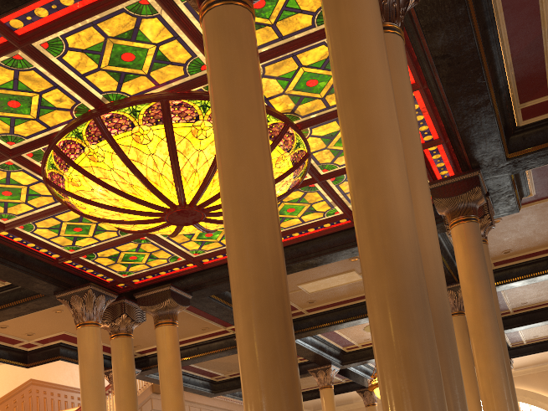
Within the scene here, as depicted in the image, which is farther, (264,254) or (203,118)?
(203,118)

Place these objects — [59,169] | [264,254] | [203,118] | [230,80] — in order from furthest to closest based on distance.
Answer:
[59,169]
[203,118]
[230,80]
[264,254]

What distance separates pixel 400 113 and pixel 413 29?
1882 mm

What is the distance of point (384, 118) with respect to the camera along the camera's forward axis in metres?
4.39

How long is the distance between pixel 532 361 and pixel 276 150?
1792 cm

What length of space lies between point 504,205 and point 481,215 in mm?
643

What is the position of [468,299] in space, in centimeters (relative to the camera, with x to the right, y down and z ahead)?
(233, 109, 856)

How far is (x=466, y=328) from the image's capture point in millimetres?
12705

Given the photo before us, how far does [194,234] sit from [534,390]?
1758 centimetres

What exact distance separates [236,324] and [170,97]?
348 cm

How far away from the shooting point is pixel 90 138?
7543 mm

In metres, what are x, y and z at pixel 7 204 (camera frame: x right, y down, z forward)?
(-3.14, 0.02, 8.93)

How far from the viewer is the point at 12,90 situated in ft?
23.2

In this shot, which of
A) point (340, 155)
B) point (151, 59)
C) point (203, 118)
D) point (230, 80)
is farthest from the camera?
point (340, 155)

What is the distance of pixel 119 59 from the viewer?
685 centimetres

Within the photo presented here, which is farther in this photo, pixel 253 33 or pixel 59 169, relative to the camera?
pixel 59 169

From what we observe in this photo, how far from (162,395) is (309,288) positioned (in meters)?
3.59

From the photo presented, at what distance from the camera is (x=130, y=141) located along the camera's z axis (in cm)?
750

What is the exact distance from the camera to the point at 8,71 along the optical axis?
682cm

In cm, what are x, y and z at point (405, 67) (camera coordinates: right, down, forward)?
(92, -95, 549)

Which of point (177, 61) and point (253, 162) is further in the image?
point (177, 61)

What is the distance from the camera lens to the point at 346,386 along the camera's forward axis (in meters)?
21.5

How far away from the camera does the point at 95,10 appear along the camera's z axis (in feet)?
20.5
